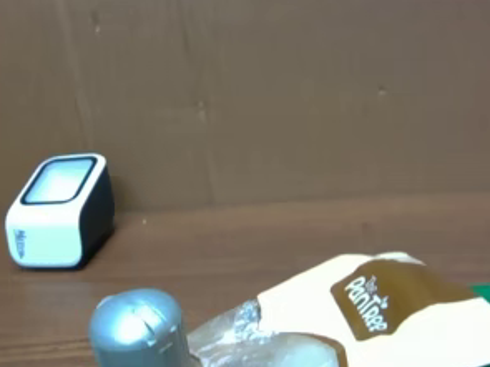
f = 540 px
**Question:** Not the length, the width: how wide is the white barcode scanner?
**Answer:** 11.6 cm

**Question:** how far the tan pouch near (367, 329) from the white barcode scanner near (60, 213)
**Answer:** 35.0 cm

**Question:** Given the tan pouch and the white barcode scanner, return the one farther from the camera.
**Answer:** The white barcode scanner

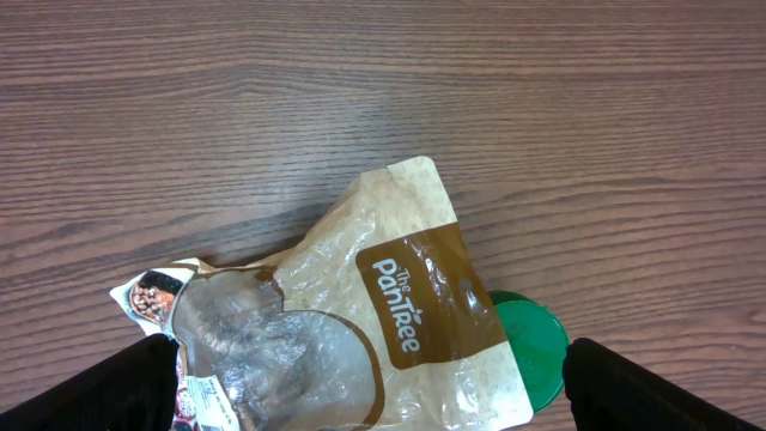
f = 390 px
**Question:** Not the length, the width: how wide is the green-lidded jar?
**Answer:** 3.1 cm

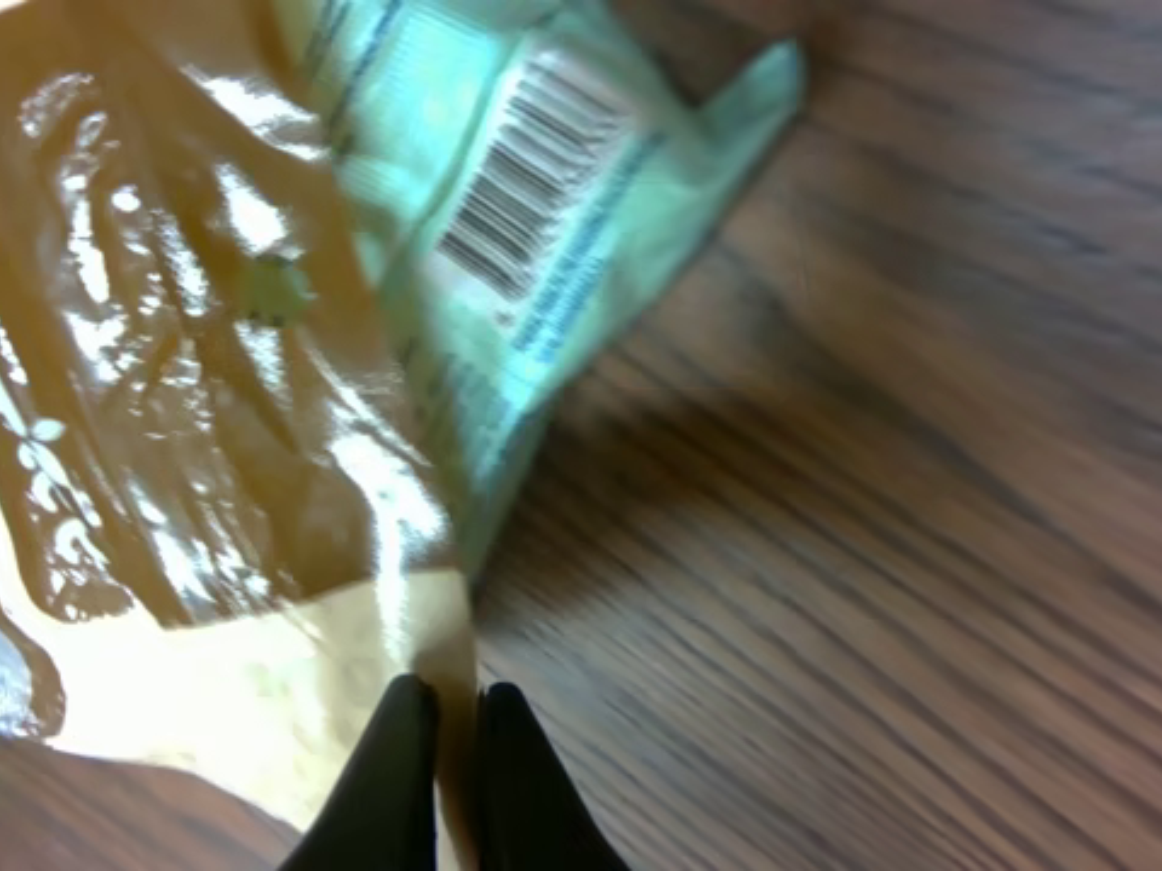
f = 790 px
**Question:** Not the length, the width: how wide is the barcode label?
**Answer:** 1.0 cm

